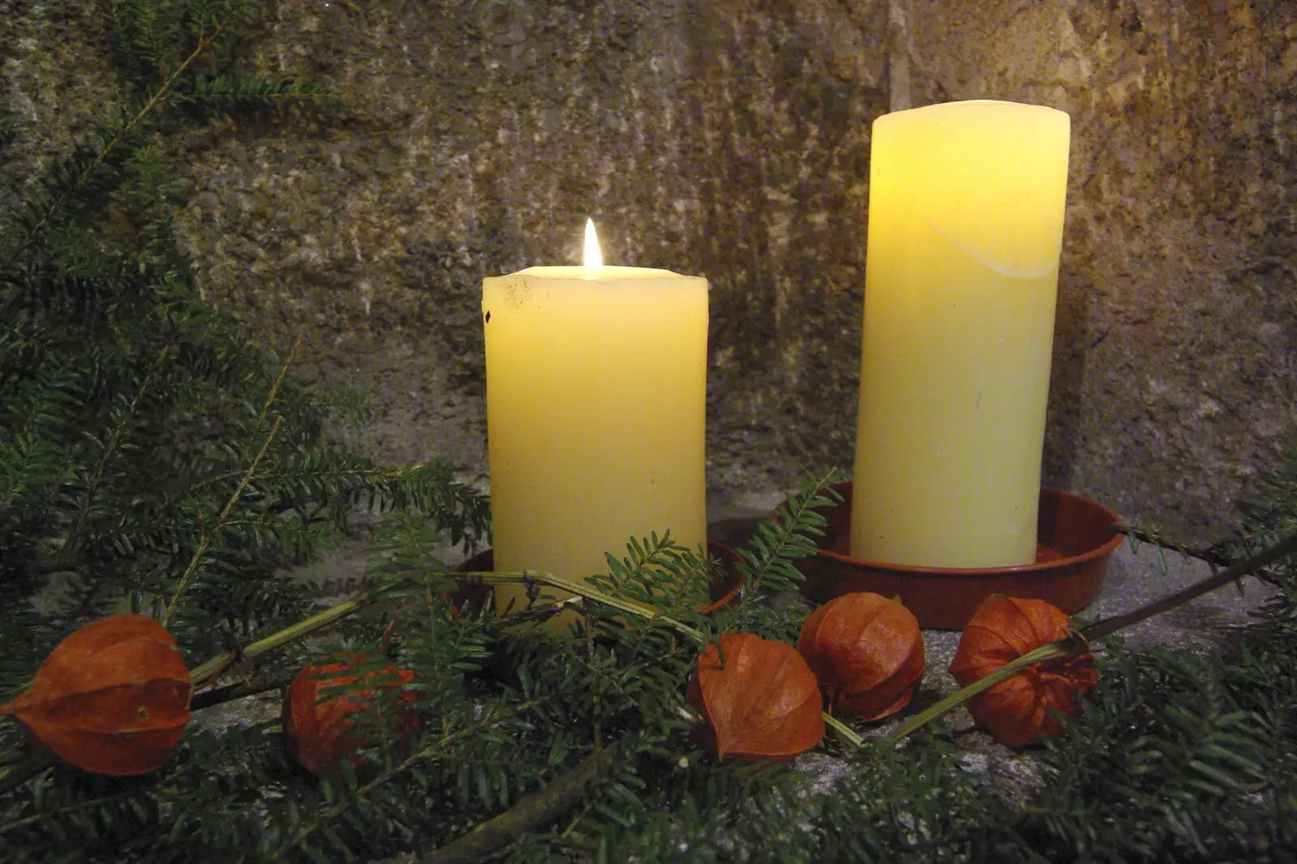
Question: How far off is the orange physalis lantern at (1030, 684) from whoever took this picture? Reply in plain English.
Answer: As far as I can tell, the orange physalis lantern at (1030, 684) is 45.5 centimetres from the camera.

Question: Guess how far the lit white pillar candle at (956, 331) is from the lens. Reply in plain English.
Answer: The picture puts the lit white pillar candle at (956, 331) at a depth of 56.6 centimetres.

Question: Compute the norm of the vector from the lit white pillar candle at (956, 331) to the dried physalis husk at (756, 699). Reply in plain English.
Answer: The real-world distance between the lit white pillar candle at (956, 331) and the dried physalis husk at (756, 699) is approximately 20.4 centimetres.

Question: I'm trying to figure out if the terracotta saucer at (964, 589) or the dried physalis husk at (756, 699) is closer to the camera. Which? Reply in plain English.
Answer: Measured from the camera, the closer of the terracotta saucer at (964, 589) and the dried physalis husk at (756, 699) is the dried physalis husk.

Question: Which has the larger distance to the camera, the surface at (306, 742) or the surface at (19, 181)? Reply in plain English.
Answer: Looking at the surface at (306, 742) and the surface at (19, 181), the one further back is the surface at (19, 181).

Question: What's the as-the-crow-flies distance from the terracotta saucer at (964, 589) to the orange physalis lantern at (1030, 684)? Reply in plain English.
Answer: A string stretched from the terracotta saucer at (964, 589) to the orange physalis lantern at (1030, 684) would measure 10.0 centimetres.

Question: Could you estimate how far the surface at (826, 223) is from the camera? Reply in plain English.
Answer: The camera is separated from the surface at (826, 223) by 67.5 centimetres.

